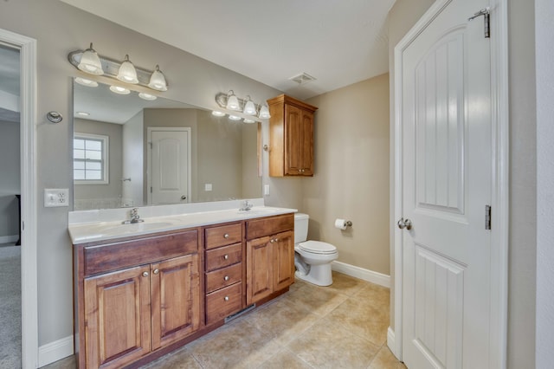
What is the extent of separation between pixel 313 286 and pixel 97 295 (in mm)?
2041

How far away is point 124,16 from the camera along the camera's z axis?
1.66m

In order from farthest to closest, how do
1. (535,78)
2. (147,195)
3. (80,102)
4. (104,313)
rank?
1. (147,195)
2. (80,102)
3. (104,313)
4. (535,78)

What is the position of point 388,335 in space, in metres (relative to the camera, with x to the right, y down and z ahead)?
(0.81, 1.10, 1.62)

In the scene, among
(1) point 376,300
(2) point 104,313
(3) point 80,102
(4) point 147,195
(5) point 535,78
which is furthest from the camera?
(1) point 376,300

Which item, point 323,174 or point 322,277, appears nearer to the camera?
point 322,277

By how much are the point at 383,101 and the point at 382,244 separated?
5.38 feet

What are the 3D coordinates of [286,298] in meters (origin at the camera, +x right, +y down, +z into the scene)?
(0.09, 1.18, 2.30)

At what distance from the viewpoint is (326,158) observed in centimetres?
310

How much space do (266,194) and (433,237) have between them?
193 centimetres

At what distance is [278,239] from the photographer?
2215mm

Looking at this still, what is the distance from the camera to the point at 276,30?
6.06 ft

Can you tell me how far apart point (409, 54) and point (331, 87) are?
1630 millimetres

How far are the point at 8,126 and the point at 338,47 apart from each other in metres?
6.12

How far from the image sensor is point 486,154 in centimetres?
88

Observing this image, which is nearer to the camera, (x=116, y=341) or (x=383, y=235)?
(x=116, y=341)

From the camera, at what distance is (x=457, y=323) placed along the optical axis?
102cm

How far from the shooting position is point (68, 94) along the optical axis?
156cm

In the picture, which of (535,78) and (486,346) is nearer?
(535,78)

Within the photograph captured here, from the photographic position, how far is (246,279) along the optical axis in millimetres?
1920

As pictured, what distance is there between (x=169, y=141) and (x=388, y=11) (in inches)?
81.3

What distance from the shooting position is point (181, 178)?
2.13 meters

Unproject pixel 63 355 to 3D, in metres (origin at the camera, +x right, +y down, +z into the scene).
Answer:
(-1.43, 1.15, 1.50)
